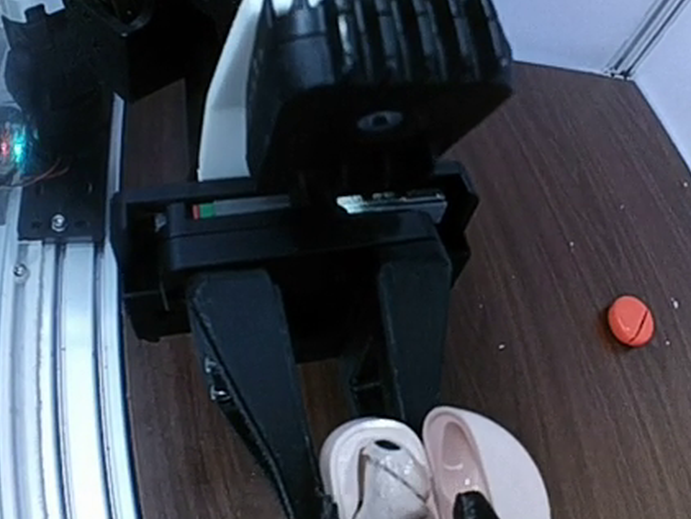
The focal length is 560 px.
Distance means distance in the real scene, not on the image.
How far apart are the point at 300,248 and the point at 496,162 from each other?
0.45 metres

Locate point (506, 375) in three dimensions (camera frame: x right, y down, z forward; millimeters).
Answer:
(127, 94, 424)

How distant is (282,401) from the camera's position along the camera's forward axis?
123mm

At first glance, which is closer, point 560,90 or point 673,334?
point 673,334

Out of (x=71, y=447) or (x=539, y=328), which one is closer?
(x=71, y=447)

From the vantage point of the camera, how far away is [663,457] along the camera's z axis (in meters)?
0.42

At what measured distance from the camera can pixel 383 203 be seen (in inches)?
5.83

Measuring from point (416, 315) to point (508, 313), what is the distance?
34.4 centimetres

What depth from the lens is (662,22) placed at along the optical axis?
0.69 m

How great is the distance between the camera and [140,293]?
14.6 cm

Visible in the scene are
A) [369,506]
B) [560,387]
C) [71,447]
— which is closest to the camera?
[369,506]

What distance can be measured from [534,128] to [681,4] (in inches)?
14.15

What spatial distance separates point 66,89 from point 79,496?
10.41 inches

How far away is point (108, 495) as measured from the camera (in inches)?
11.99

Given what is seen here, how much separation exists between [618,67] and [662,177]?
253 millimetres

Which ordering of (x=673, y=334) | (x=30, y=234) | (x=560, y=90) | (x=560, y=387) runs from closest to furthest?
(x=30, y=234), (x=560, y=387), (x=673, y=334), (x=560, y=90)

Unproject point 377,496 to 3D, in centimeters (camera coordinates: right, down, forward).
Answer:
(0.6, 4.8, 10.6)

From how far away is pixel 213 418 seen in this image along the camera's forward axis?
1.152 ft

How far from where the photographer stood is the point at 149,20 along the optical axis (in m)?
0.19

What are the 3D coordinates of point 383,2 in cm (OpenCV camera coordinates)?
(0.5, -3.9, 7.8)

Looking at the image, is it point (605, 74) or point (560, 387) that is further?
point (605, 74)

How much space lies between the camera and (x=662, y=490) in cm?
40.2

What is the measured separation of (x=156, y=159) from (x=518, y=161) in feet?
1.18
